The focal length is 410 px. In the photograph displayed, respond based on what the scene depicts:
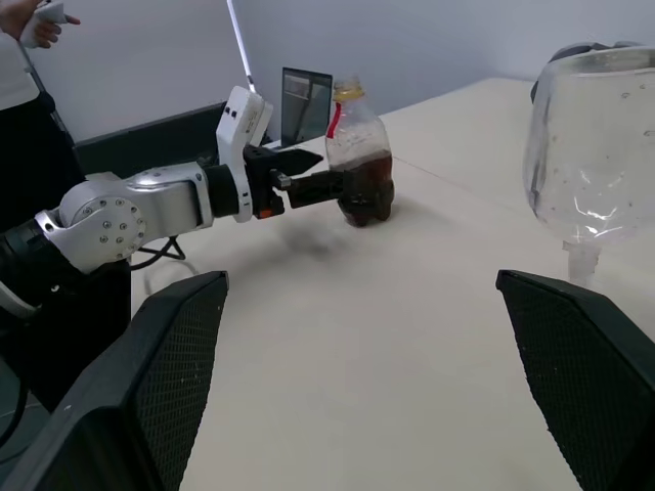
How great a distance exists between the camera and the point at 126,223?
319 millimetres

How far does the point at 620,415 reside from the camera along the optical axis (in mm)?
62

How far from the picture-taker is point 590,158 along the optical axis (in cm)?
18.0

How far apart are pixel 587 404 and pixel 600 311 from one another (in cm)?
1.6

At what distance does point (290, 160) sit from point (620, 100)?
28.0cm

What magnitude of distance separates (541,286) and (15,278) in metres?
0.36

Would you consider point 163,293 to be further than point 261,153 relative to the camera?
No

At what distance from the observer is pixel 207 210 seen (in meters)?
0.35

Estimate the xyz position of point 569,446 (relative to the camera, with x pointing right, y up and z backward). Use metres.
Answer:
(0.046, -0.038, -0.075)

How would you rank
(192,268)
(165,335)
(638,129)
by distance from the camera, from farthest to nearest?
(192,268) → (638,129) → (165,335)

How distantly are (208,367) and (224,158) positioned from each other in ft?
0.97

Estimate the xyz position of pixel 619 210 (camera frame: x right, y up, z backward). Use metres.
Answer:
(0.135, 0.016, -0.183)

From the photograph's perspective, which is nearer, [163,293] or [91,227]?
[163,293]

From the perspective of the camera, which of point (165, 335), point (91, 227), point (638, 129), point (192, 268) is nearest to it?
point (165, 335)

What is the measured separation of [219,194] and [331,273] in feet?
0.41

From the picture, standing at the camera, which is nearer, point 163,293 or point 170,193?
point 163,293

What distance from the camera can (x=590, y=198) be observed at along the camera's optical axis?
7.37 inches

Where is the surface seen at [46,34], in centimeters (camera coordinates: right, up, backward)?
(-57.2, 43.7, -83.0)

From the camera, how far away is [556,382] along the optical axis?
7.9 centimetres

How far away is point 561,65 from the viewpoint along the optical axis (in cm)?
17.8

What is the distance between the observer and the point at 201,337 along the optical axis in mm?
81

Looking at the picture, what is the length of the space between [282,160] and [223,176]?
6.5cm

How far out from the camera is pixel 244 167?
356 mm
